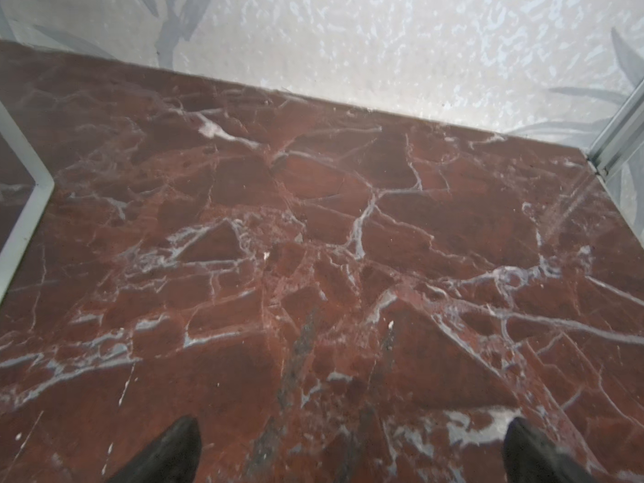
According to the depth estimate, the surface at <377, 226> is 263 mm from the camera.
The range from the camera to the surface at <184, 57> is 429 mm.
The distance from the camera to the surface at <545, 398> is 178 mm.
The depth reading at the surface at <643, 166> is 357 mm.
